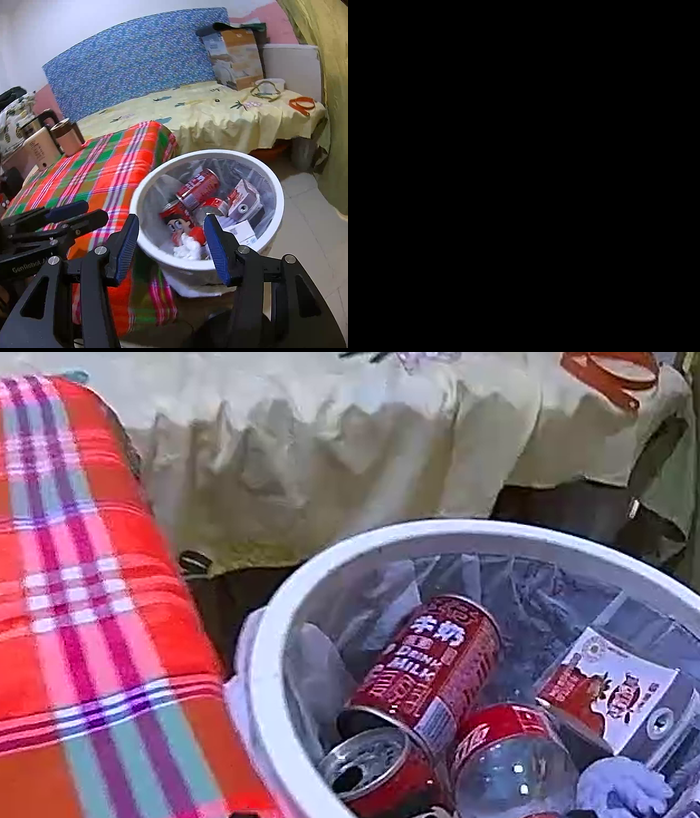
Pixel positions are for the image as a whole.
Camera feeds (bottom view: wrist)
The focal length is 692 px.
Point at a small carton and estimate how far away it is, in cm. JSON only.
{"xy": [621, 692], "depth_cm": 32.3}
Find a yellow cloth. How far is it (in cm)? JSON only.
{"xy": [219, 374], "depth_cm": 67.5}
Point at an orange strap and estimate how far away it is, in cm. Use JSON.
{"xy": [615, 369], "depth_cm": 91.2}
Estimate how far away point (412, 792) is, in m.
0.28
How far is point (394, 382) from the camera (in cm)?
73.8
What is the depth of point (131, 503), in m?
0.34
